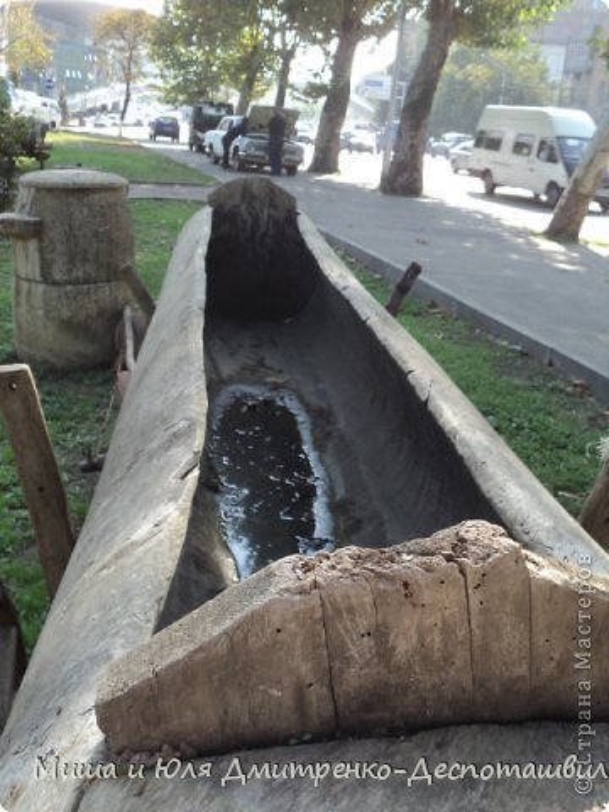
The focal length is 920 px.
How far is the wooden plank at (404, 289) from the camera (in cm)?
621.1
